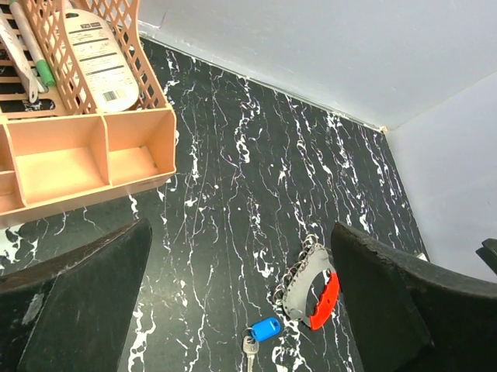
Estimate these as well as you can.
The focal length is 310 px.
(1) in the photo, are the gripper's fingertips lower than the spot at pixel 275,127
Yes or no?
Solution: Yes.
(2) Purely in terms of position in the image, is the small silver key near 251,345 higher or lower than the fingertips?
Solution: The small silver key near 251,345 is lower in the image.
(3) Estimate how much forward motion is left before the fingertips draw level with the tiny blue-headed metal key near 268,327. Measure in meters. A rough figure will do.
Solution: I'd say 0.04 meters.
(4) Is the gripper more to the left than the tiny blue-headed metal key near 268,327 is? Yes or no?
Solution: yes
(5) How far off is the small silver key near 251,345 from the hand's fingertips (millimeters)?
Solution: roughly 302 millimeters
